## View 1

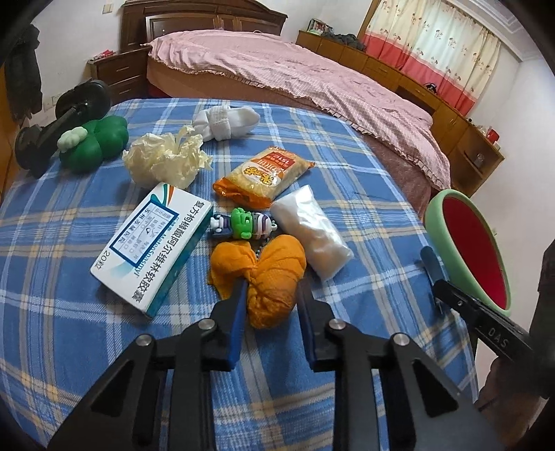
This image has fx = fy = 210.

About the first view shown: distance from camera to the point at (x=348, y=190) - 225 mm
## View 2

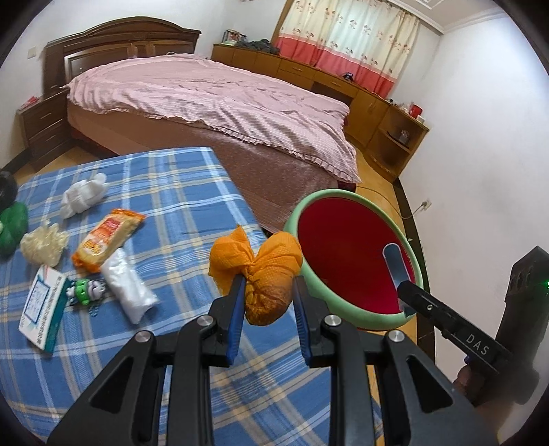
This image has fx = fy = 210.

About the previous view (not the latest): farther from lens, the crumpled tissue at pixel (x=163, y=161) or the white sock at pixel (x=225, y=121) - The white sock
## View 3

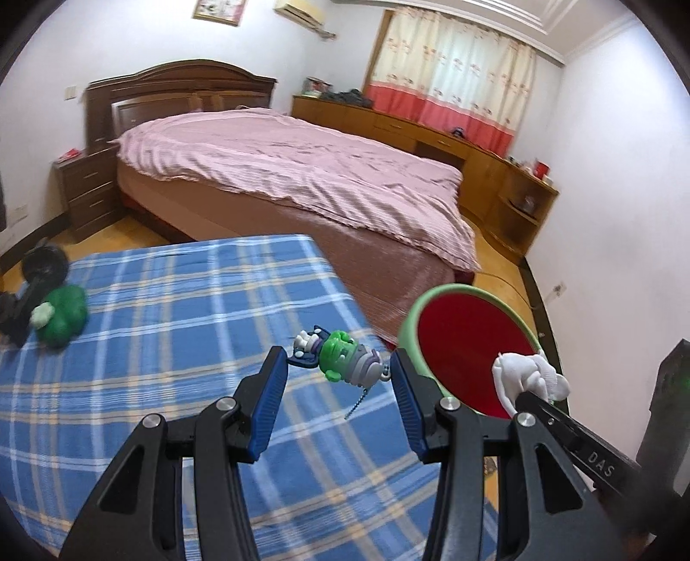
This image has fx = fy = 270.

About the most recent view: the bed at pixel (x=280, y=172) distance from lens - 890 mm
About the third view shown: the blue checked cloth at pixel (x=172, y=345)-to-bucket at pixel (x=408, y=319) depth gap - 89 mm
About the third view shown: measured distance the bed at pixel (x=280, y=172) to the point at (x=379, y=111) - 2439 mm
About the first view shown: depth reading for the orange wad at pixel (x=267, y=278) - 113 mm
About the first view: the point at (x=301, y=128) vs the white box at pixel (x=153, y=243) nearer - The white box at pixel (x=153, y=243)
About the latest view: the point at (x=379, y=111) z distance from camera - 2594 mm
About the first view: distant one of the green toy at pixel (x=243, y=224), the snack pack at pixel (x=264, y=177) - The snack pack
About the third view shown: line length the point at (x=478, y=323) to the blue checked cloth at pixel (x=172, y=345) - 443 mm
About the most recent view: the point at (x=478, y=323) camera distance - 402 mm
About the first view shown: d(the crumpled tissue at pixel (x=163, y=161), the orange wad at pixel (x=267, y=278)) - 113 mm
